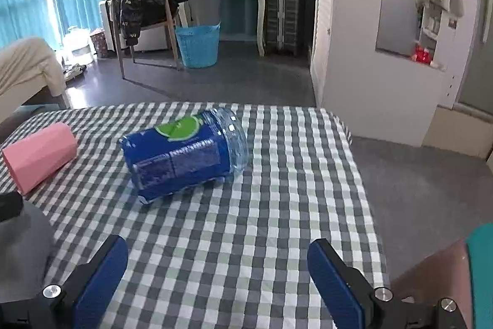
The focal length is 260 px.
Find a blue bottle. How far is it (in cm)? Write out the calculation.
Position in the image: (201, 147)
Opposite edges: (130, 171), (245, 135)
Size in the image = sqrt((245 - 130)^2 + (171 - 135)^2) = 121 px
True size: about 10.7 cm
Depth = focal length * true size / size in the image = 260 * 10.7 / 121 = 23.0 cm
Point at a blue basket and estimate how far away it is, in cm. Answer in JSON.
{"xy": [198, 43], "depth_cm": 176.7}
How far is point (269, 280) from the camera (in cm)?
18.5
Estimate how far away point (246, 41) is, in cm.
236.7
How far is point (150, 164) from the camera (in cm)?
21.0
